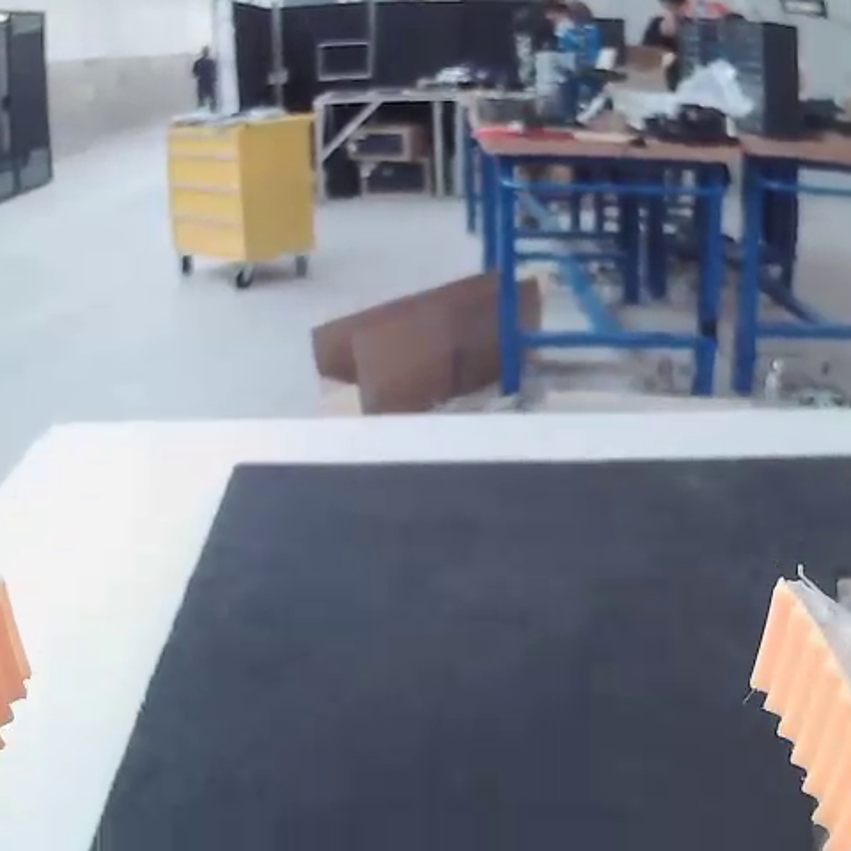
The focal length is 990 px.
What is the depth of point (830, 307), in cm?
392.0
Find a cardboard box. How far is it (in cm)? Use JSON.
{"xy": [421, 350], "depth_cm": 298.1}
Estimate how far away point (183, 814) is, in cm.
51.8
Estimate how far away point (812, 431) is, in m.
1.026
